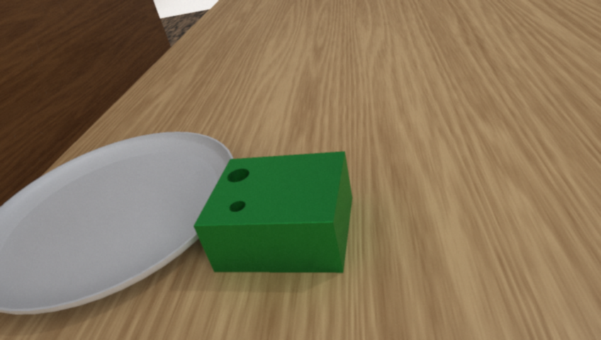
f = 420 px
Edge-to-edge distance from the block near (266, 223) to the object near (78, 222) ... 0.006 m
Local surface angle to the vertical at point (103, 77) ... 0°
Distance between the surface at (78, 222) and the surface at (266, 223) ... 0.212 m
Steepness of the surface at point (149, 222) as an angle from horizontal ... 0°
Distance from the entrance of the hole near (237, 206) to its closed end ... 0.008 m
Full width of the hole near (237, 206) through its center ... 0.011 m
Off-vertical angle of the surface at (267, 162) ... 90°
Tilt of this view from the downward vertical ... 57°
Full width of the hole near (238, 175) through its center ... 0.017 m
